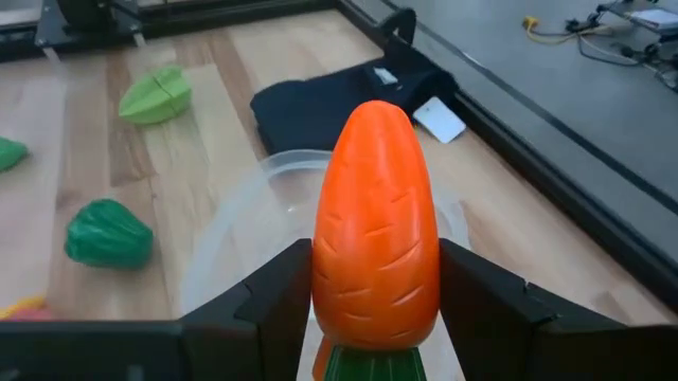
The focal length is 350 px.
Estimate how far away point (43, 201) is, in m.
0.297
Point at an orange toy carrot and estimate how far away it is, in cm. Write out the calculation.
Pixel: (376, 233)
Opposite edges: (313, 240), (438, 240)
Size in the image = 438 - 313 = 125 px
Actual size: about 3.7 cm
Distance from the camera = focal length * actual size / size in the image = 350 * 3.7 / 125 = 10.4 cm
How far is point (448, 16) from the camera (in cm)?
269.1
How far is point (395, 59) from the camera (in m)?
0.406
